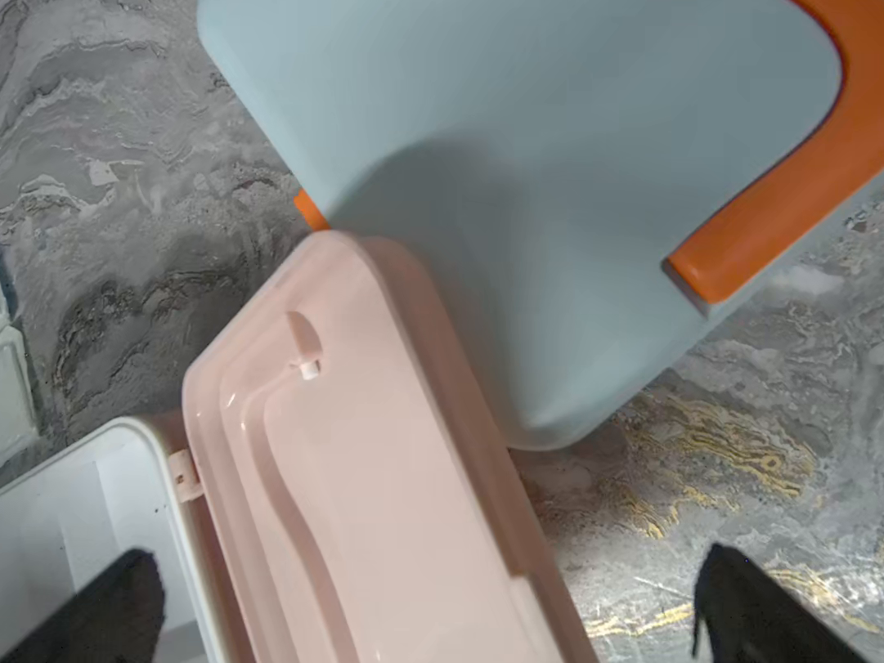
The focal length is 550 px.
The blue-grey kit seen at (485,71): nearer than 59 mm to the end effector's fingertips? Write 1 for yes and 0 for no. 0
